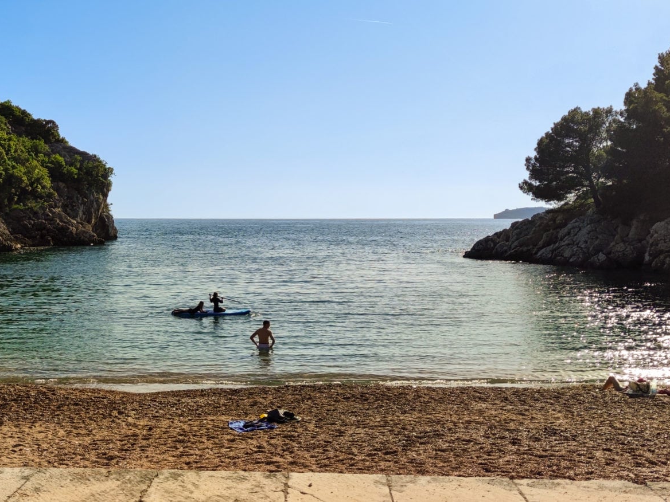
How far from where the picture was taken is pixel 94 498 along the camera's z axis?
548 cm

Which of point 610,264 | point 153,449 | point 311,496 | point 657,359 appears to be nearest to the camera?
point 311,496

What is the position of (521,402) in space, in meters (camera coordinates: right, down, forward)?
(4.03, 3.32, 14.95)

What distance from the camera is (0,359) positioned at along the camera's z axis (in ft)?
64.8

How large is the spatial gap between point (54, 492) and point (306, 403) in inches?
358

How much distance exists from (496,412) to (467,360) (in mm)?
8274

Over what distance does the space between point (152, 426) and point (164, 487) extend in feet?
20.9

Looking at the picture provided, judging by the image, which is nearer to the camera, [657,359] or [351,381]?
[351,381]

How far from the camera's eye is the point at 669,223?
2177 inches

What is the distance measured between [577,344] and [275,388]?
45.9 ft

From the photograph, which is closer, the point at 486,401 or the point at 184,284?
the point at 486,401

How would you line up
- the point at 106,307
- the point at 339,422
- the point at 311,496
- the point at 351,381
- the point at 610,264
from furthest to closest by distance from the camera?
the point at 610,264, the point at 106,307, the point at 351,381, the point at 339,422, the point at 311,496

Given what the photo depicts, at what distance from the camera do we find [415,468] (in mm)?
8868

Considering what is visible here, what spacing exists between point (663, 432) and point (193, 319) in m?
21.2

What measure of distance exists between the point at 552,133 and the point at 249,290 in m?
43.4

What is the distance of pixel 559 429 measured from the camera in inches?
465

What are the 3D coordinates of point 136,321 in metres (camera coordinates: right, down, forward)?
(-8.91, 3.15, 28.73)

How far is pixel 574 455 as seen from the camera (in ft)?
32.0

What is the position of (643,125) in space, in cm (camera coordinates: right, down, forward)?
(2563, -1055, 5841)

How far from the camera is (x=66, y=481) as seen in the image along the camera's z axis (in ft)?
19.0

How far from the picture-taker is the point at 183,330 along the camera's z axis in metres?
26.1

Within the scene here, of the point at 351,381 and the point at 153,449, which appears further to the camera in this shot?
the point at 351,381

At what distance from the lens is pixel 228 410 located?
13486 millimetres
